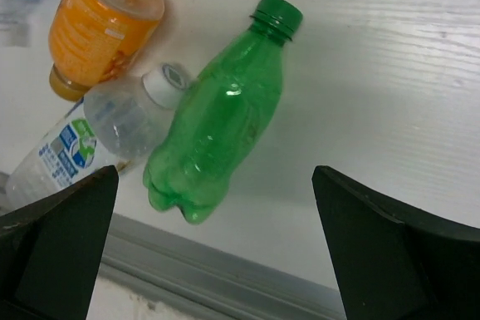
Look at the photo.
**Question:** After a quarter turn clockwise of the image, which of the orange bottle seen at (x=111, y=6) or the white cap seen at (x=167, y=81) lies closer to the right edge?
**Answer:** The orange bottle.

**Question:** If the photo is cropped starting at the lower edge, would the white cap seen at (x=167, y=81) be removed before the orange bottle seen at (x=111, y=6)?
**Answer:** Yes.

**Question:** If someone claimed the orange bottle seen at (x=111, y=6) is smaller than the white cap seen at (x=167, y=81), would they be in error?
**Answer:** Yes.

